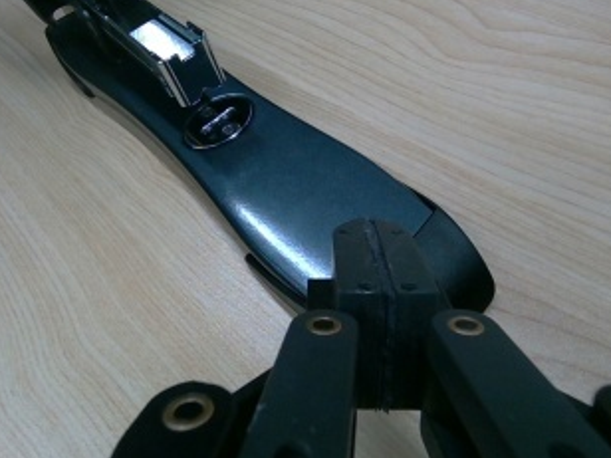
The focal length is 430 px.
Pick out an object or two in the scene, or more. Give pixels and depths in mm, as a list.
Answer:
- buckle (169, 42): 140 mm

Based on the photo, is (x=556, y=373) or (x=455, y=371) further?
(x=556, y=373)

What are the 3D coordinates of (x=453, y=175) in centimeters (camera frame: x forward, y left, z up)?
(14.4, -5.0, 1.8)

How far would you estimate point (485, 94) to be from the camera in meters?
0.161

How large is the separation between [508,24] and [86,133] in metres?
0.191

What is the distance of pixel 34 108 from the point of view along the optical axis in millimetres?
216

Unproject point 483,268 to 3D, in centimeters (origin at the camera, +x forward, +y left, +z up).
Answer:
(11.2, -4.7, -1.1)

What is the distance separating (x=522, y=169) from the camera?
0.139m

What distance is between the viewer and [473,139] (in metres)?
0.150

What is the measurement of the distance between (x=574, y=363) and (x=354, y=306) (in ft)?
0.233

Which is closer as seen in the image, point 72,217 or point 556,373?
point 556,373

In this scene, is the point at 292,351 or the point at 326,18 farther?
the point at 326,18

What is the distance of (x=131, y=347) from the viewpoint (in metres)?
0.135

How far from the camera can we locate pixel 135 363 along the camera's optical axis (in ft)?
0.434

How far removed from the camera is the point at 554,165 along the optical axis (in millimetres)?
138

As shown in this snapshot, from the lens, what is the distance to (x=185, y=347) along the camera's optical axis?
13.2cm

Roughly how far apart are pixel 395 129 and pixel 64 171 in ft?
0.453

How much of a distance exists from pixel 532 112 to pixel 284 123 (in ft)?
0.295
